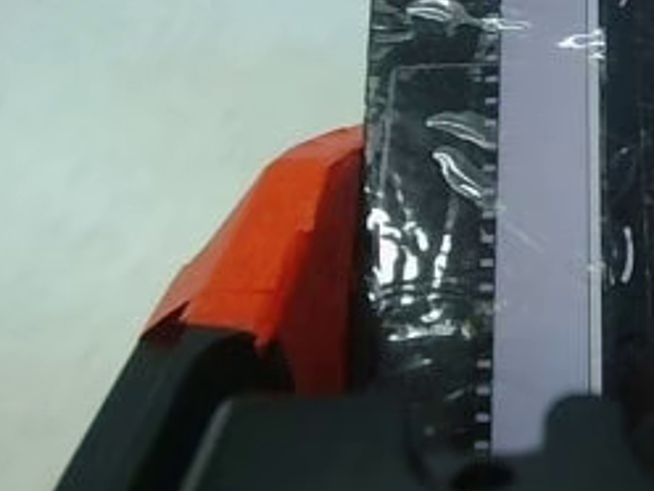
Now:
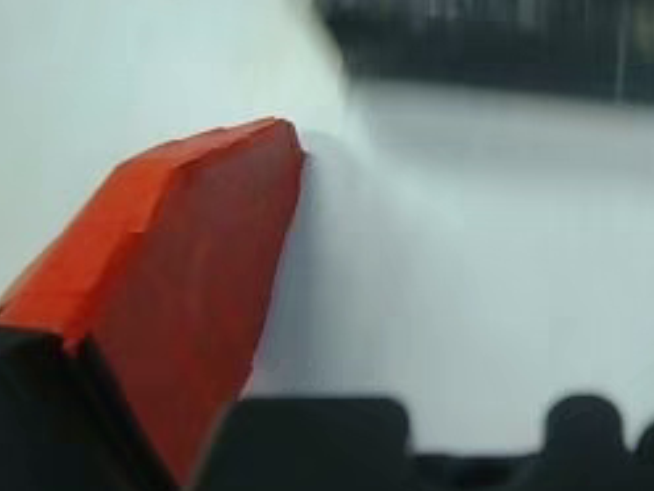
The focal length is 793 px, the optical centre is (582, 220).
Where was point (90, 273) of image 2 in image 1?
on the gripper
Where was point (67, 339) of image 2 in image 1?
on the gripper
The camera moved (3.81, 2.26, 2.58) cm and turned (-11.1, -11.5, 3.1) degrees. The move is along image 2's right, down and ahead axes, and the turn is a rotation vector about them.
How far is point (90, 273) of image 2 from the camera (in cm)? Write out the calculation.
Same point in image 1: it moves with the camera, so can't triangulate
Estimated depth ≈ 7.8 cm
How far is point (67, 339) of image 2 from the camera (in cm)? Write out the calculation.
Same point in image 1: it moves with the camera, so can't triangulate
Estimated depth ≈ 7.2 cm
